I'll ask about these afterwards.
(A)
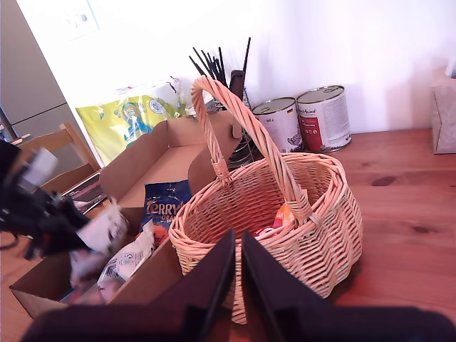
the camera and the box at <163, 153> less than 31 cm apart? no
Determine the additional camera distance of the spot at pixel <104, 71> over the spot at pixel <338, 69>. around 27.6 cm
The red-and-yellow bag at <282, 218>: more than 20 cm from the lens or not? yes
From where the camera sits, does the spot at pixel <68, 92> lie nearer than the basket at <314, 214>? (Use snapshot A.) no
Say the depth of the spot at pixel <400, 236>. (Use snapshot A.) around 41.0 cm
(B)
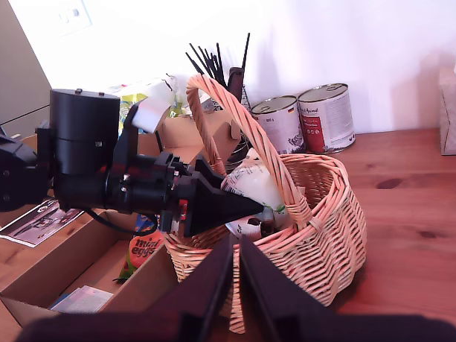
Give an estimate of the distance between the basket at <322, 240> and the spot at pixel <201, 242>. around 17.1 cm
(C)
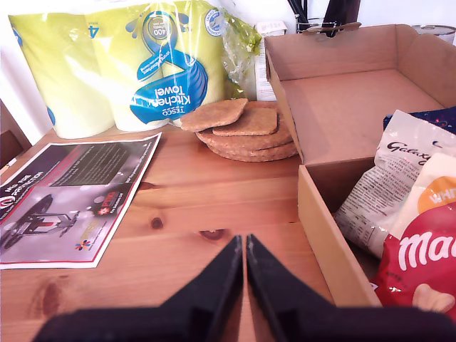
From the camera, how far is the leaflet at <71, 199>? around 39.5 cm
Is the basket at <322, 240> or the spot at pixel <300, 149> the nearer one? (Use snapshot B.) the basket at <322, 240>
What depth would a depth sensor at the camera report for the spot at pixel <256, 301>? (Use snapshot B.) around 9.0 cm
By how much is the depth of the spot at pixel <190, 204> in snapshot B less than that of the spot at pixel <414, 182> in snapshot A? 19.4 cm
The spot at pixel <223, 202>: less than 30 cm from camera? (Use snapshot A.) no
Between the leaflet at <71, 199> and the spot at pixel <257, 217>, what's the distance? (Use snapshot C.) around 23.0 cm
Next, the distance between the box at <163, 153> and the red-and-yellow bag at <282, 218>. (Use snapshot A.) around 45.4 cm
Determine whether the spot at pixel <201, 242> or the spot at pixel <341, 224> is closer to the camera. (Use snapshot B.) the spot at pixel <341, 224>
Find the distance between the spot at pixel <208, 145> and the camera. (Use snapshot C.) around 46.1 cm
